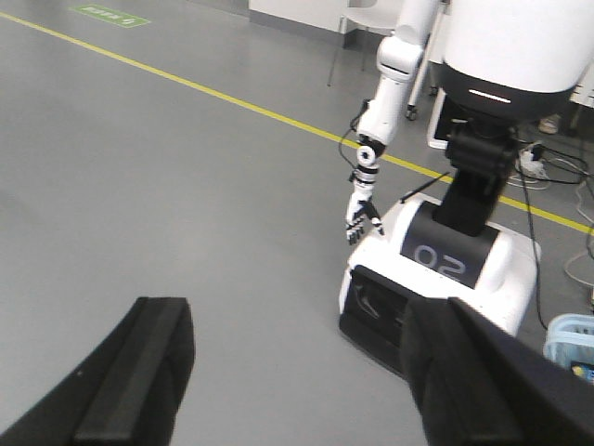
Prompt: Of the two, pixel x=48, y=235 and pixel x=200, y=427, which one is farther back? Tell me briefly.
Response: When pixel x=48, y=235 and pixel x=200, y=427 are compared by camera distance, the farther is pixel x=48, y=235.

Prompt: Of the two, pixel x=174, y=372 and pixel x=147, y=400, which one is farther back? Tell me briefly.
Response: When pixel x=174, y=372 and pixel x=147, y=400 are compared by camera distance, the farther is pixel x=174, y=372.

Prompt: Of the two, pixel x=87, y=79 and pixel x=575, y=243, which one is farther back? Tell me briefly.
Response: When pixel x=87, y=79 and pixel x=575, y=243 are compared by camera distance, the farther is pixel x=87, y=79.

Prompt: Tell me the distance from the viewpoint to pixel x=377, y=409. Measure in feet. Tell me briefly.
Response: The z-distance from the camera to pixel x=377, y=409 is 4.0 feet.

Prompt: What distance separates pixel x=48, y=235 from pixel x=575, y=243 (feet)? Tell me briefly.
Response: Taking depth into account, pixel x=48, y=235 and pixel x=575, y=243 are 6.7 feet apart.

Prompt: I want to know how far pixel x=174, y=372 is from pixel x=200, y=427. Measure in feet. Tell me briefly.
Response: The real-world distance between pixel x=174, y=372 and pixel x=200, y=427 is approximately 3.7 feet.

